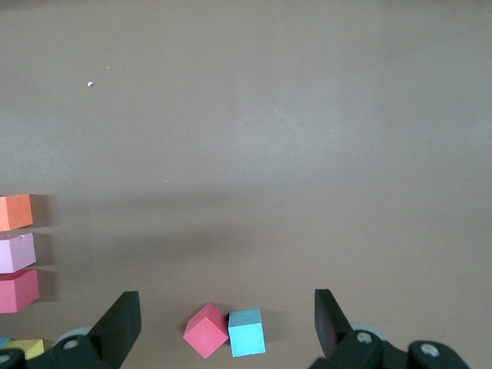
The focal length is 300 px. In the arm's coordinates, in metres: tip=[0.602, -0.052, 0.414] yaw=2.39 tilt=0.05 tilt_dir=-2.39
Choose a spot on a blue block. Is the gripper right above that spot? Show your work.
Blue block: pixel (247, 336)
Going straight down, the gripper lands at: (239, 202)
Gap right in the picture ≈ 0.010 m
Gap up in the picture ≈ -0.242 m
Picture right, in the arm's axes = (cos(yaw), sin(yaw)) = (cos(2.39), sin(2.39)) = (-0.731, 0.683)
Picture up, in the arm's axes = (-sin(yaw), cos(yaw)) = (-0.683, -0.731)
Move = gap right * picture right + gap up * picture up = 0.010 * (-0.731, 0.683) + (-0.242) * (-0.683, -0.731) = (0.158, 0.184) m
New position = tip + move = (0.602, -0.052) + (0.158, 0.184) = (0.760, 0.132) m
Length of the move = sqrt(0.158^2 + 0.184^2) = 0.243 m
Lined up (within 0.02 m)? 0.243 >= 0.02, so no
